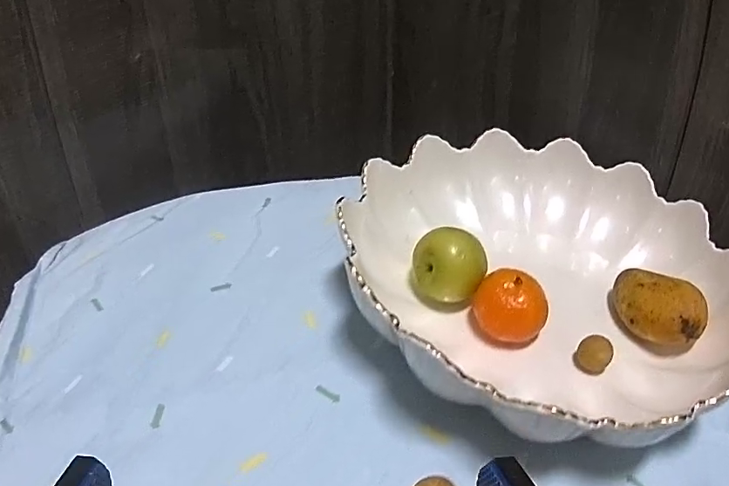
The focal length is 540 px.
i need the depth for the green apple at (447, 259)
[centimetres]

Approximately 31.7 centimetres.

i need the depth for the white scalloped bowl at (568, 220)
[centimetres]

Approximately 38.4 centimetres.

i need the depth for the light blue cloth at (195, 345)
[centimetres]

Approximately 33.6 centimetres.

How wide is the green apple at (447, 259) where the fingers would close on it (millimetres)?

I'd say 48 millimetres.

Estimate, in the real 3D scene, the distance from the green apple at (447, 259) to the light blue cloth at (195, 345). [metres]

Just about 0.166 metres.

